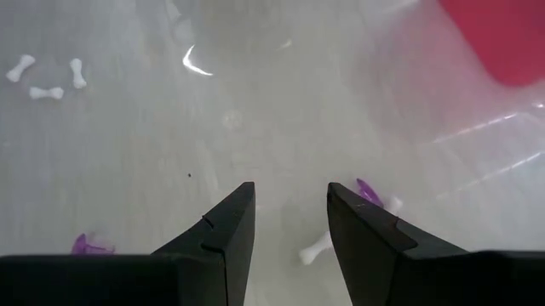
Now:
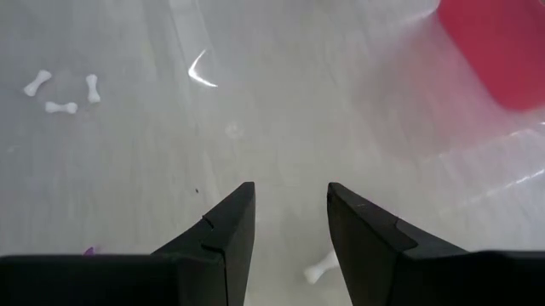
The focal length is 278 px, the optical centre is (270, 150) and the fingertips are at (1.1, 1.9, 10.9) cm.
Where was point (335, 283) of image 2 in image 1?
[330, 264]
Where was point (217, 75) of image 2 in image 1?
[211, 63]
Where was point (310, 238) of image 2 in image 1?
[307, 223]
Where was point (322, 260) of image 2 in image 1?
[318, 241]
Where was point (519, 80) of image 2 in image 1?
[517, 54]
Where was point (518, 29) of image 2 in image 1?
out of view
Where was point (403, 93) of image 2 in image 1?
[399, 74]
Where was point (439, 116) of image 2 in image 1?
[436, 96]
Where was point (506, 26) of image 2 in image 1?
out of view
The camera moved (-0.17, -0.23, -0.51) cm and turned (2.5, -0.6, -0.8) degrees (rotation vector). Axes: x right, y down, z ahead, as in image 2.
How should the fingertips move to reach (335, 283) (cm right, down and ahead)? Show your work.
In image 1: (330, 264)
Lens distortion: small
Corrected for the turn = (330, 264) rotated by (-2.5, 0.6, 0.8) degrees = (333, 280)
Shift in y = 280 - 283 = -3 px, too small to triangulate
Depth ≈ 17.2 cm
Right of the camera = (x - centre x) × depth / focal length = (335 - 270) × 17.2 / 278 = 4.0 cm
Down from the camera = (y - centre y) × depth / focal length = (283 - 150) × 17.2 / 278 = 8.2 cm
From the fingertips = (right, down, depth) - fingertips = (4.0, 8.2, 17.2) - (1.1, 1.9, 10.9) = (2.9, 6.3, 6.3) cm
Between the fingers? no
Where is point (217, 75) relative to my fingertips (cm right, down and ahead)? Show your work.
In image 1: (211, 63)
Lens distortion: small
Corrected for the turn = (211, 63) rotated by (-2.5, 0.6, 0.8) degrees = (216, 76)
Shift in x = 216 - 217 = -1 px, too small to triangulate
Depth ≈ 22.4 cm
Right of the camera = (x - centre x) × depth / focal length = (217 - 270) × 22.4 / 278 = -4.3 cm
Down from the camera = (y - centre y) × depth / focal length = (75 - 150) × 22.4 / 278 = -6.0 cm
From the fingertips = (right, down, depth) - fingertips = (-4.3, -6.0, 22.4) - (1.1, 1.9, 10.9) = (-5.4, -7.9, 11.5) cm
Between the fingers? no
